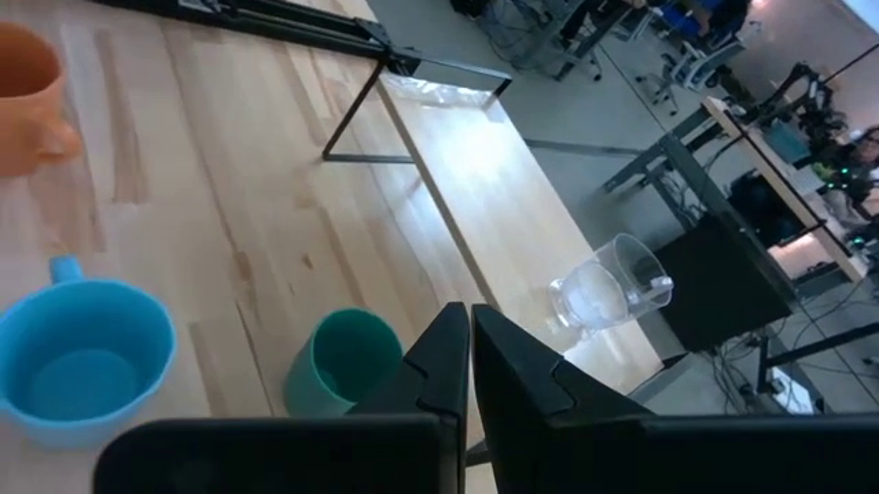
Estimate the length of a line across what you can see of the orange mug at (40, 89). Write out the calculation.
Actual size ≈ 10.0 cm
Edge pixels: (40, 37), (40, 166)
Apparent size = 166 - 37 = 129 px
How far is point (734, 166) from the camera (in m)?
3.182
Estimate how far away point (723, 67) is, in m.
4.691
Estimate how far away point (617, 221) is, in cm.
296.8
